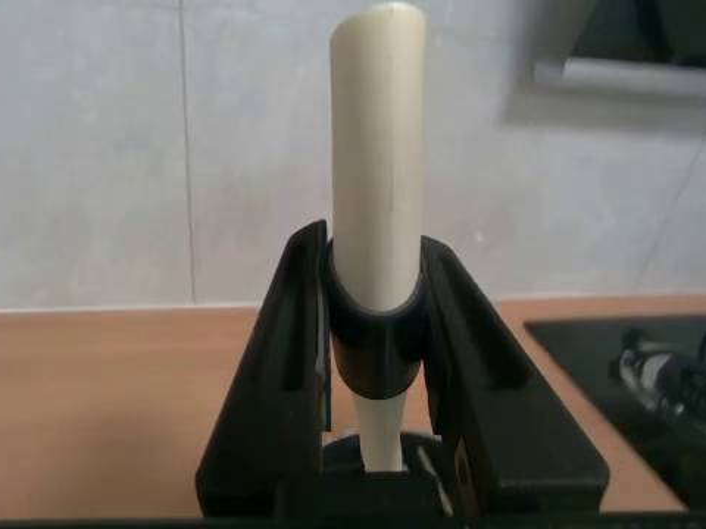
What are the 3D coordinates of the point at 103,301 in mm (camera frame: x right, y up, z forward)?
(-359, -54, 676)

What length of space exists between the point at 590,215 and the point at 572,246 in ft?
0.192

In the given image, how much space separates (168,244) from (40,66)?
0.256 metres

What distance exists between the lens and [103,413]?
0.504m

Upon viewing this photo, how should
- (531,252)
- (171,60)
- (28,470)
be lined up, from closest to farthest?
(28,470)
(171,60)
(531,252)

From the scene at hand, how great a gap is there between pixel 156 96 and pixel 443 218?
0.421m

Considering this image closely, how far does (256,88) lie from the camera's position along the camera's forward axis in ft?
1.926

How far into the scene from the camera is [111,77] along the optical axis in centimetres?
54.5

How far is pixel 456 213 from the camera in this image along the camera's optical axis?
2.372ft

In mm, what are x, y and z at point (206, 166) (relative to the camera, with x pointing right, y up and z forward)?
(-190, 128, 619)

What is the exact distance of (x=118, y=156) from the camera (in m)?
0.587

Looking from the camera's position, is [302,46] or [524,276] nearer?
[302,46]

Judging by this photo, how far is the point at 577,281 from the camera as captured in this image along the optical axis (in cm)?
85.3

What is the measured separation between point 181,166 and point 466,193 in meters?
0.400

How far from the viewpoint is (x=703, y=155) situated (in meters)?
0.729

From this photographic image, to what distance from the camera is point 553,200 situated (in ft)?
2.440

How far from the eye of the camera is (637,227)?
2.589ft

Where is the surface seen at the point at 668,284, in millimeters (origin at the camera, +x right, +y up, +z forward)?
(578, -36, 887)

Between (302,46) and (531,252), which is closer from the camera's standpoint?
(302,46)

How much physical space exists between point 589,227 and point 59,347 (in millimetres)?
794

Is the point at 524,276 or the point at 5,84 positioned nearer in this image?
the point at 5,84

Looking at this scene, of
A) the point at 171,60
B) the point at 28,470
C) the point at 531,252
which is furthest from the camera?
the point at 531,252

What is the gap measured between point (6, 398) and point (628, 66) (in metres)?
0.753
